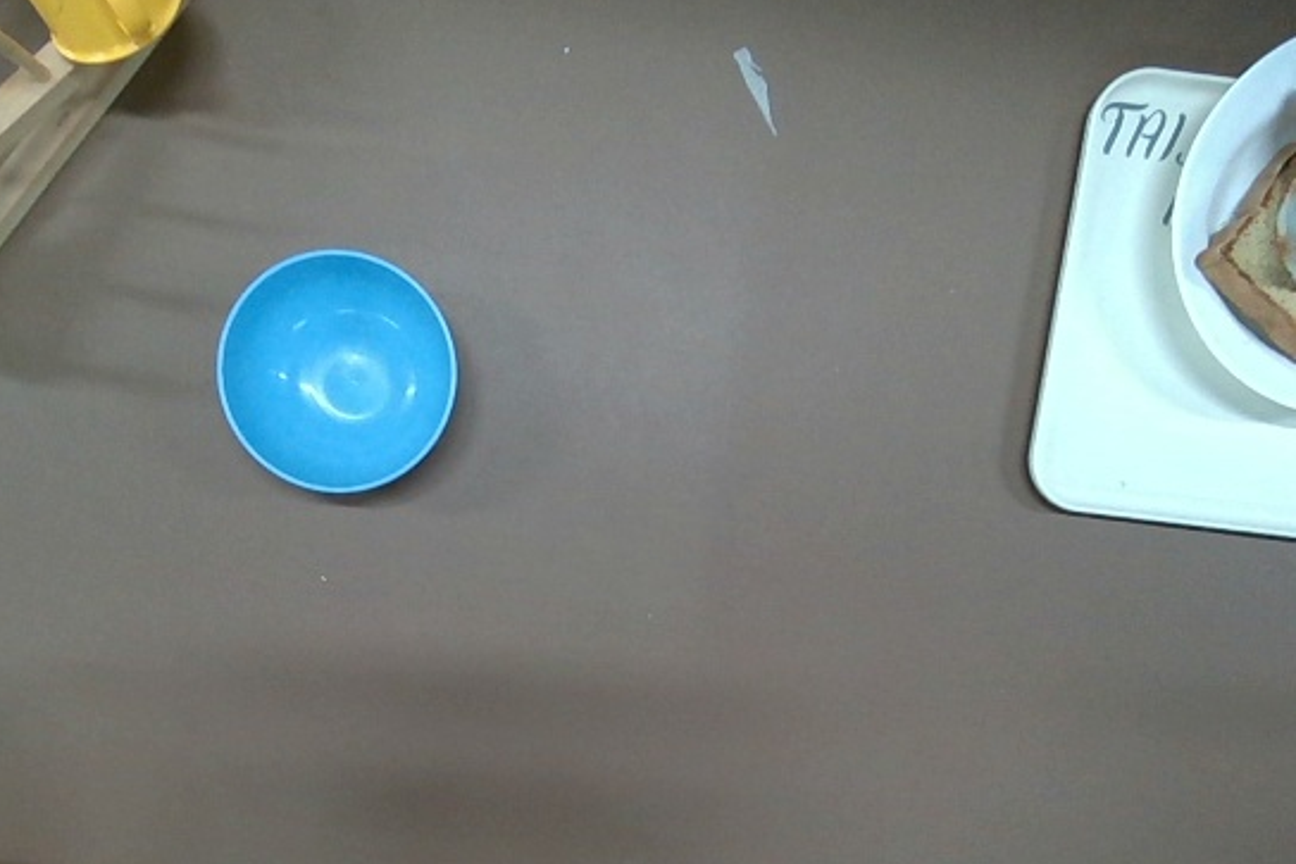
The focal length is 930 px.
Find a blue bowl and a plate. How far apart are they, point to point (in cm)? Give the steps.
Blue bowl: pixel (334, 358), depth ≈ 55.6 cm
Plate: pixel (1251, 124), depth ≈ 55.6 cm
Offset in the image plane ≈ 57.3 cm
Depth offset = 55.6 − 55.6 = 0.0 cm
Distance = √(offset in the image plane² + depth offset²) = √(57.3² + 0.0²) = 57.3 cm
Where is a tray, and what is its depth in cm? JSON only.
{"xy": [1149, 434], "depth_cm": 57.6}
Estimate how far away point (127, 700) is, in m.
0.591
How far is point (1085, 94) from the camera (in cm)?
55.7
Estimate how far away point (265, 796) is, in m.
0.598
